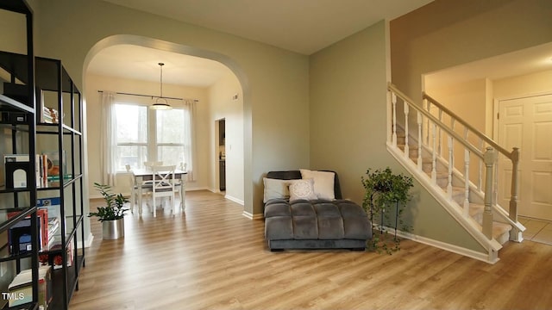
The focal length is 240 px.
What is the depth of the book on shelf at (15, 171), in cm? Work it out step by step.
Endpoints: (17, 154), (17, 188)
Actual span ≈ 19.3 cm
Apparent span = 188 - 154 = 34 px
Distance = focal length * actual span / apparent span = 240 * 19.3 / 34 = 136.2 cm
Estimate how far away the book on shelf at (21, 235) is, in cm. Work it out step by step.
Endpoints: (22, 219), (22, 254)
Actual span ≈ 20.4 cm
Apparent span = 254 - 219 = 35 px
Distance = focal length * actual span / apparent span = 240 * 20.4 / 35 = 139.9 cm
